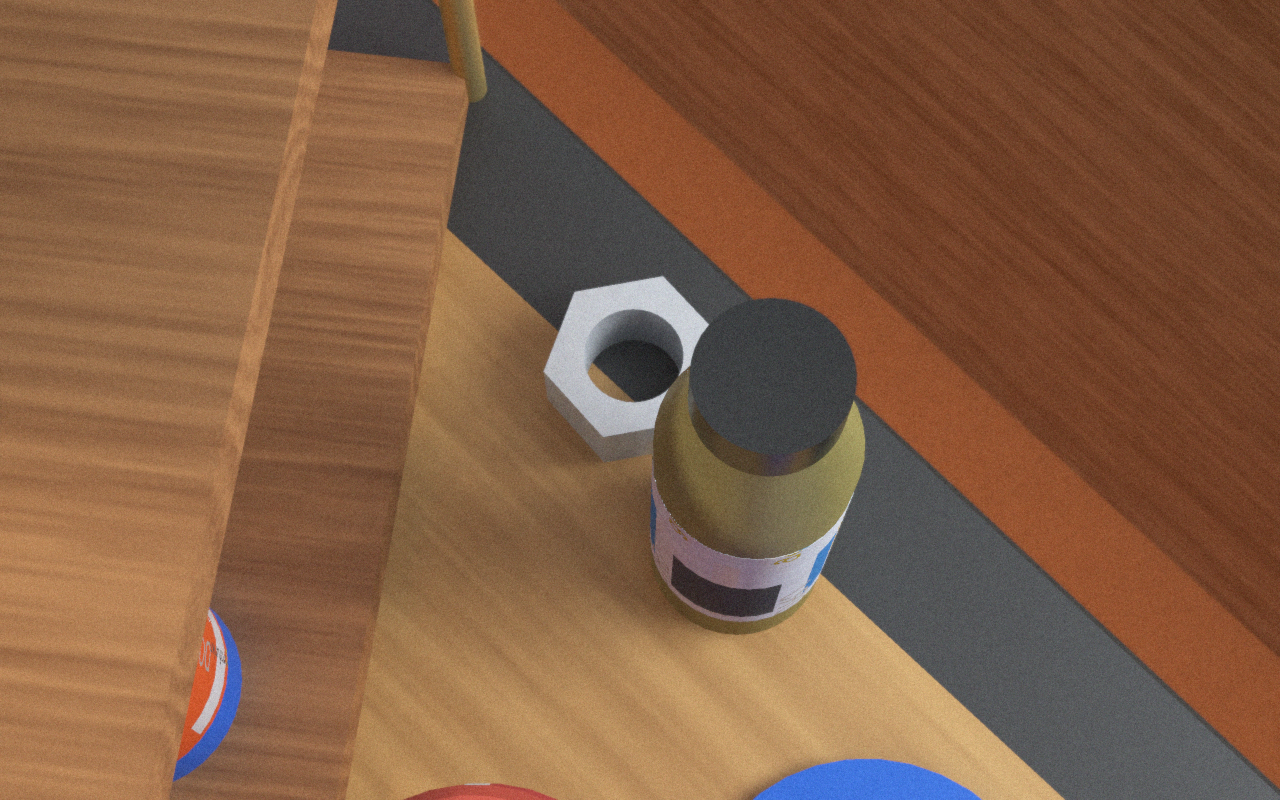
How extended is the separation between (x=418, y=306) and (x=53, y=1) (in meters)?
0.154

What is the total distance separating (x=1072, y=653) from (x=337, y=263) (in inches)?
8.10

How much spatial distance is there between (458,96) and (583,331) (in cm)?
7.8

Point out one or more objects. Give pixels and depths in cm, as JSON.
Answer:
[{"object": "nut", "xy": [601, 330], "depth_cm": 42.7}]

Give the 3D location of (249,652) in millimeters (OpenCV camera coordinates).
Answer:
(-91, 59, 401)

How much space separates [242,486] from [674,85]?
97.1 centimetres

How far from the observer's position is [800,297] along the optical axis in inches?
51.92

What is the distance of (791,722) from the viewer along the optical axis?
0.408 meters

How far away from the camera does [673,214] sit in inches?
52.85

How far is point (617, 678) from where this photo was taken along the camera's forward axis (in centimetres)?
41.2

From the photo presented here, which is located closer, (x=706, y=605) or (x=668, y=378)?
(x=706, y=605)

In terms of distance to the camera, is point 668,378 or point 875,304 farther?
point 875,304

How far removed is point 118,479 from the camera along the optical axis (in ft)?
0.859

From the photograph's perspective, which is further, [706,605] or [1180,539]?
[1180,539]

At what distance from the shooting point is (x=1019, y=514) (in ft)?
4.136

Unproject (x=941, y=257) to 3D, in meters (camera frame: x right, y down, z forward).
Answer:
(0.209, -0.099, 1.192)

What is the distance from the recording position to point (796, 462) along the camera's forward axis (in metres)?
0.309

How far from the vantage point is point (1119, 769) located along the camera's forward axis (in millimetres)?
405
